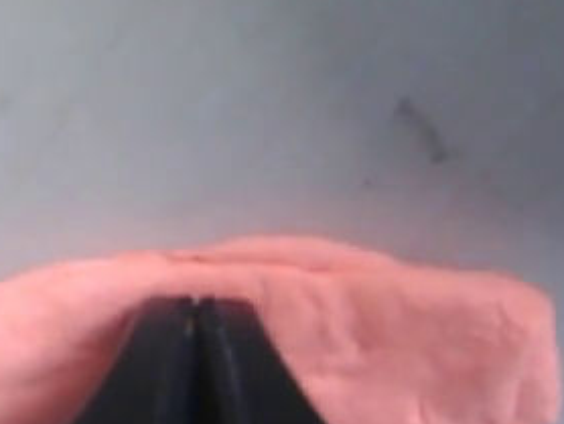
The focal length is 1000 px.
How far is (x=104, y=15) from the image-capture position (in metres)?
0.121

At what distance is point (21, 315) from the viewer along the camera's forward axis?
0.396 ft

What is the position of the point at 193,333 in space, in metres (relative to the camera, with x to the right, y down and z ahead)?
(-0.009, 0.013, 0.107)

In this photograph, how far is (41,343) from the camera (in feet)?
0.396

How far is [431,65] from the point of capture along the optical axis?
13.3 cm

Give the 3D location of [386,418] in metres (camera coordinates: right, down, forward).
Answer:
(0.013, 0.026, 0.132)

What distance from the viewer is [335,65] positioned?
130 mm

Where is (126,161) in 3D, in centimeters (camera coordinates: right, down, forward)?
(-2.0, -0.6, 12.8)

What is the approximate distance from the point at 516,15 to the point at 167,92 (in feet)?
0.155

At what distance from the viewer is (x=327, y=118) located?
0.133 m

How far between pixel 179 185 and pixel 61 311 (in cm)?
2.3

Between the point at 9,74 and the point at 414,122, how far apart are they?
5.4cm

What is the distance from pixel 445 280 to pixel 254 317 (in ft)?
0.099

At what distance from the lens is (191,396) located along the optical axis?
0.316ft

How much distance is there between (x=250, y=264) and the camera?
0.430ft

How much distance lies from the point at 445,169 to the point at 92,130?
48mm

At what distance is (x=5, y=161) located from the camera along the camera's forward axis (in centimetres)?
12.5

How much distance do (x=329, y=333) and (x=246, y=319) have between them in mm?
21
